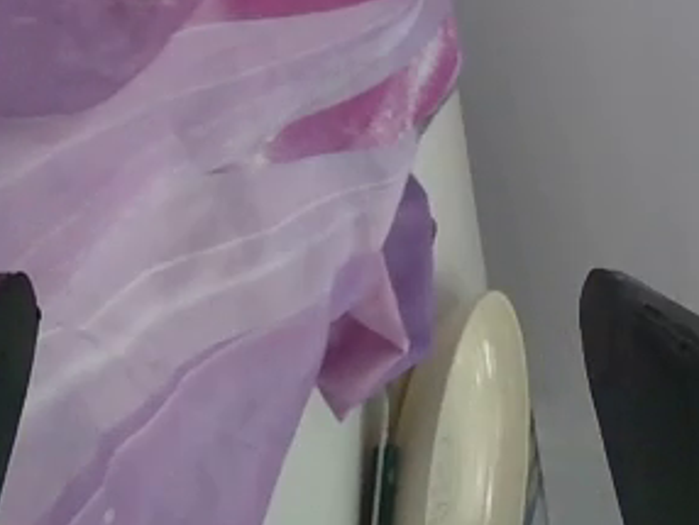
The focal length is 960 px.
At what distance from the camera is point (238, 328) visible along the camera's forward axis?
0.289 meters

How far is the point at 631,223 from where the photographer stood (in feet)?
1.970

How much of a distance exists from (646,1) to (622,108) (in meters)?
0.068

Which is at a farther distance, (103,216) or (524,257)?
(524,257)

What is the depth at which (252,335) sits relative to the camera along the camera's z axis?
0.295m

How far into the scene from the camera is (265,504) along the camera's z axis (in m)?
0.310

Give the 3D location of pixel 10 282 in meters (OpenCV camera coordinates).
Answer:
(-0.048, 0.003, 0.133)

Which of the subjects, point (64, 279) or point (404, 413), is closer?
point (64, 279)

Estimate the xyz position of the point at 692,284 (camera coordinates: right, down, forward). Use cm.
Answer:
(21.4, 1.2, 61.3)

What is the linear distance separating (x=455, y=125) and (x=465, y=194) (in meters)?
0.042

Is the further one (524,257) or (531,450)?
(531,450)

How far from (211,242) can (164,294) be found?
25mm

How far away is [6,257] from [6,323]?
6.6 cm

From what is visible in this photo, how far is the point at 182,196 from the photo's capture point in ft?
0.827

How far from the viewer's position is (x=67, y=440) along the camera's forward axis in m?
0.213

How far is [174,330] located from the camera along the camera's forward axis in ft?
0.837

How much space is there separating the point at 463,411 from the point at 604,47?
21.7cm

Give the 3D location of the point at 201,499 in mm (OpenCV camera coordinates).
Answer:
(-41, 65, 270)

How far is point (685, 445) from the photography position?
10.5 cm

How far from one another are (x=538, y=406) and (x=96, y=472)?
1.779 feet

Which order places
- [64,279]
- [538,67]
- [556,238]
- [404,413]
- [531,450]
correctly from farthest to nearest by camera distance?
[531,450]
[556,238]
[538,67]
[404,413]
[64,279]

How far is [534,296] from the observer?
664 mm

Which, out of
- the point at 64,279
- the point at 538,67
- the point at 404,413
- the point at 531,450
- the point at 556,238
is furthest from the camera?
the point at 531,450
